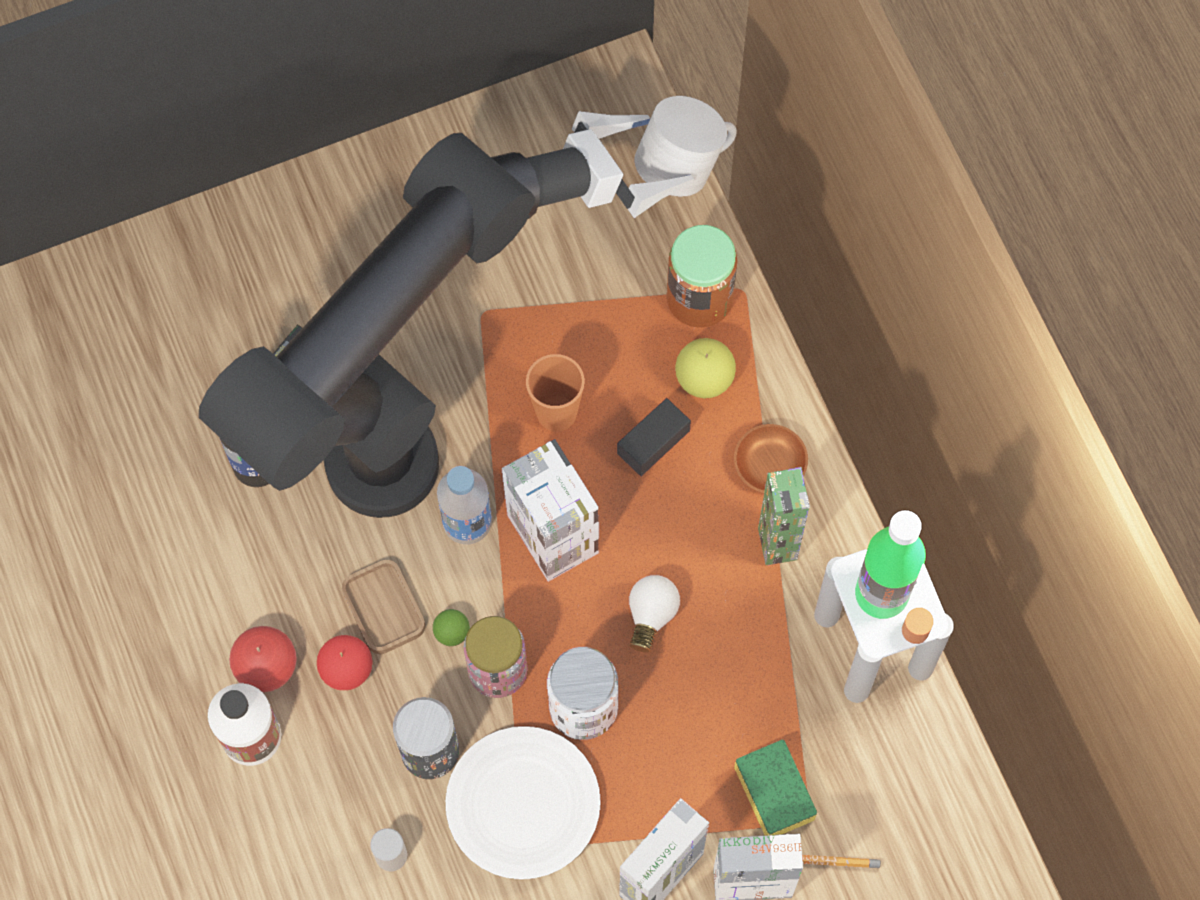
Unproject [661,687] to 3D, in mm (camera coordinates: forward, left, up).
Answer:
(2921, -70, -271)

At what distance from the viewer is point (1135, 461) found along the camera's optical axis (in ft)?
12.995

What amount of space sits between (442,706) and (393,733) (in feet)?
0.199

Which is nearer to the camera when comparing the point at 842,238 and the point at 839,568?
the point at 839,568

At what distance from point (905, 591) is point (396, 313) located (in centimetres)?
61.5

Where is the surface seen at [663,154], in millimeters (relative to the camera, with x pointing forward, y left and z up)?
(3005, -75, 347)

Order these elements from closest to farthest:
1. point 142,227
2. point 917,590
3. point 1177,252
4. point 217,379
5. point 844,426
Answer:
point 217,379
point 917,590
point 142,227
point 844,426
point 1177,252

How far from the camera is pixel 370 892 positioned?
284.4 centimetres

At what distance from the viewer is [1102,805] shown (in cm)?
312.4

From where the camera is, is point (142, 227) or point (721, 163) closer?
point (142, 227)

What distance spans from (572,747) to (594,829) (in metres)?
0.096

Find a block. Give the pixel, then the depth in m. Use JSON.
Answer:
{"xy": [653, 437], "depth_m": 2.984}

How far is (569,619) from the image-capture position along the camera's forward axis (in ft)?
9.677

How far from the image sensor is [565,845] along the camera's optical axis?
2846 millimetres

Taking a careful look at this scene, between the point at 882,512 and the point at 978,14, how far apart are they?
40.00 inches

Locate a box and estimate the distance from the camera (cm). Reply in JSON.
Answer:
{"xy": [551, 509], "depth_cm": 282.0}

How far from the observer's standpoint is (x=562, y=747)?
9.448 ft

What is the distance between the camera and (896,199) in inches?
117.97

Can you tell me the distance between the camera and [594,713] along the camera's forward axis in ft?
9.180
